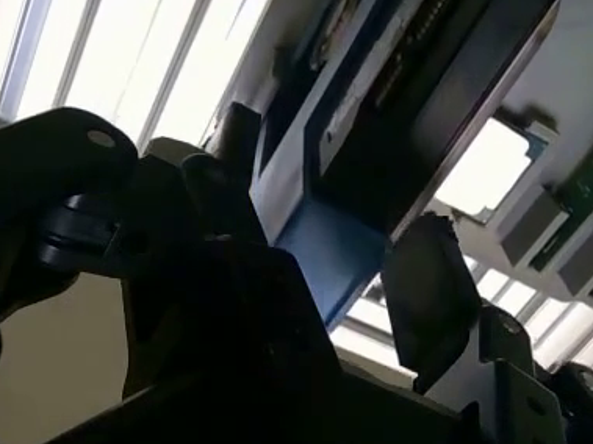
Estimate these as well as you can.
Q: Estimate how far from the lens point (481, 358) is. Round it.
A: 11 centimeters
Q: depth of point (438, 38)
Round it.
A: 11 centimeters
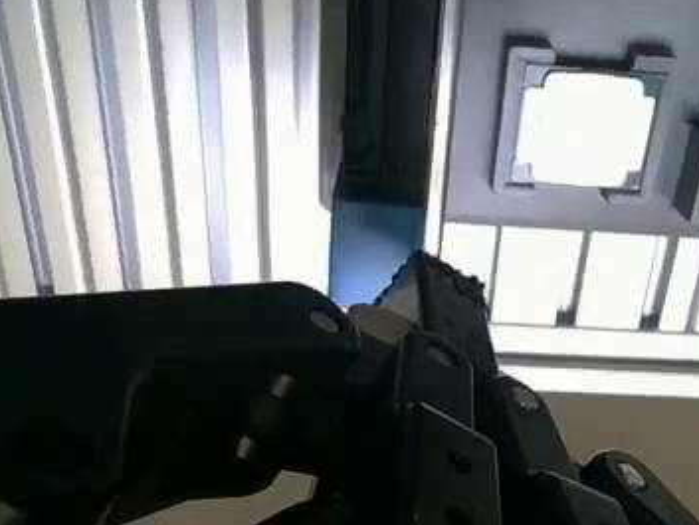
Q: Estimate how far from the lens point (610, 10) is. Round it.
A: 29 centimeters
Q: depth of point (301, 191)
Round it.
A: 34 centimeters
